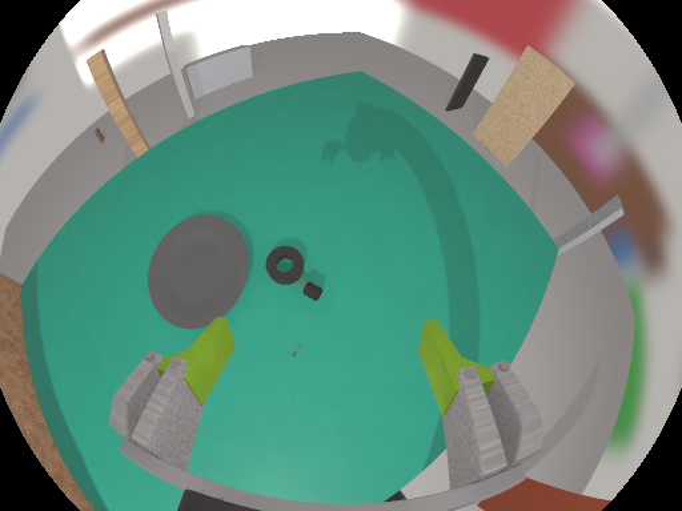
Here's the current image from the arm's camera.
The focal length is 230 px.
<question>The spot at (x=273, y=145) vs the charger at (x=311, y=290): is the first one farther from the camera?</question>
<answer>yes</answer>
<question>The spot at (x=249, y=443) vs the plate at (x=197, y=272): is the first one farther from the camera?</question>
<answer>no</answer>
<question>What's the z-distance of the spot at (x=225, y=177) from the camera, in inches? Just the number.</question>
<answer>18.1</answer>
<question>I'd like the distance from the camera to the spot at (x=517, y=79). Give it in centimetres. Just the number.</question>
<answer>122.5</answer>
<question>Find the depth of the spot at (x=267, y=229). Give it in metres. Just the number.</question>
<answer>0.423</answer>
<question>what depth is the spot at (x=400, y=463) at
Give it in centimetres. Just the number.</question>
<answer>27.9</answer>
